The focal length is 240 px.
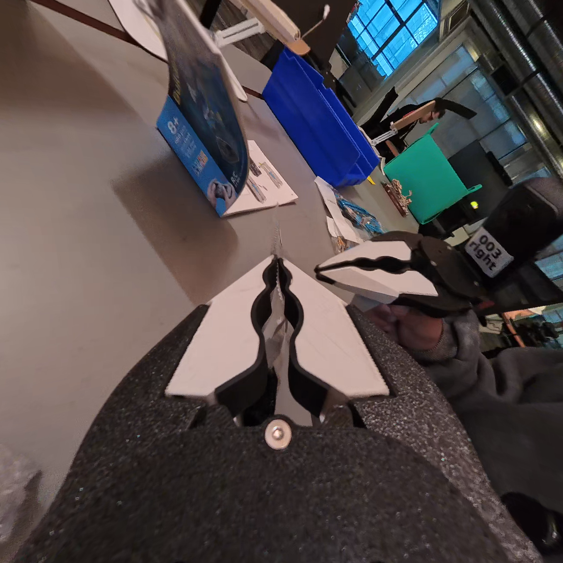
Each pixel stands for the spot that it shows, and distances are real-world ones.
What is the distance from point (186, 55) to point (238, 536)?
23.4cm

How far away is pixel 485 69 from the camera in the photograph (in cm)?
471.2

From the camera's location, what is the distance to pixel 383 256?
207 mm

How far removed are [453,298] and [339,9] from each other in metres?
0.55

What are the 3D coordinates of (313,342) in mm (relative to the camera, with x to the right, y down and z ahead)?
(11, 20, 79)

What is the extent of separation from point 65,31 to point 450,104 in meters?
1.74

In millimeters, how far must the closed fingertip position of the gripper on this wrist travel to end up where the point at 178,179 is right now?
177

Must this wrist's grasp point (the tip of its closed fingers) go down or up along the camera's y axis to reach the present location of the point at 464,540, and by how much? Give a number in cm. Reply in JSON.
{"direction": "down", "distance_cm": 5.7}

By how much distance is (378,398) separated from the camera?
63mm

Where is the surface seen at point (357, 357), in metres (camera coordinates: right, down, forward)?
(0.024, 0.024, 0.074)

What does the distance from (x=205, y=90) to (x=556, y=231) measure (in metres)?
0.27

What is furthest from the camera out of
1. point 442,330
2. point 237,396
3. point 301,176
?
point 301,176

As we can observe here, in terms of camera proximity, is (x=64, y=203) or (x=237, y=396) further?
(x=64, y=203)

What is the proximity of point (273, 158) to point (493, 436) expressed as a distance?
498 millimetres

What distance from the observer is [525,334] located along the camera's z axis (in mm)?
2646

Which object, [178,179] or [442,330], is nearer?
[178,179]

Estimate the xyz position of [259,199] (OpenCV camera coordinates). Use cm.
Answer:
(-3.0, -11.3, 32.5)

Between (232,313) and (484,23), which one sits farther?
(484,23)

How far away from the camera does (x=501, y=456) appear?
0.737ft

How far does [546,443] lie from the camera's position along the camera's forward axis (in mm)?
215

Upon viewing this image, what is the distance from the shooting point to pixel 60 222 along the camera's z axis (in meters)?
0.16

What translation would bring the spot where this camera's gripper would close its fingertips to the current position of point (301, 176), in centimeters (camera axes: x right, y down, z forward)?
(4.3, -20.5, 34.1)

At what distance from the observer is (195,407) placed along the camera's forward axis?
60mm

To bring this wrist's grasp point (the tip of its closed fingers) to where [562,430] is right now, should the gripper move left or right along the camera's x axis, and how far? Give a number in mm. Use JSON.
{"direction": "right", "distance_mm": 269}

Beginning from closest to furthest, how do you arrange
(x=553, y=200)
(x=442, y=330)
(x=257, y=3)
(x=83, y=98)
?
(x=553, y=200)
(x=83, y=98)
(x=442, y=330)
(x=257, y=3)

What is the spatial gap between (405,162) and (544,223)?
1.39 meters

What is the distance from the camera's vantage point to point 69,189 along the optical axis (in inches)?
6.70
